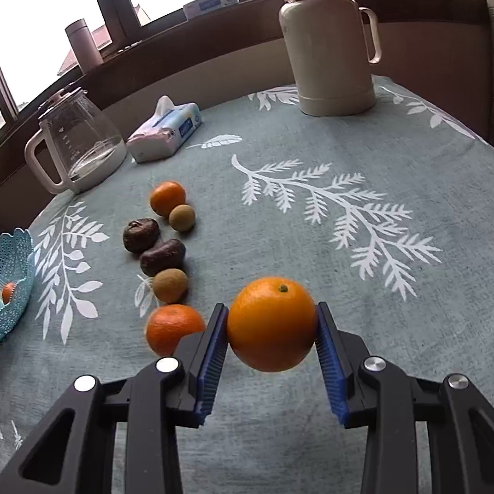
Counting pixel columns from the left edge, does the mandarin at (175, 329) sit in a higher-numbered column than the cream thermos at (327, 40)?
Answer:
No
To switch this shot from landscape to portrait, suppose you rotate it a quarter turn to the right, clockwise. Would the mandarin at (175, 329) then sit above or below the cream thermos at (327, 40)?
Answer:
Above
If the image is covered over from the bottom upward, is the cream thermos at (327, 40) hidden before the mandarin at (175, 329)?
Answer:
No
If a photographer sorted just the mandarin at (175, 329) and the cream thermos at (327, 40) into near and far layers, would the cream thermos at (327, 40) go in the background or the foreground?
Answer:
The background
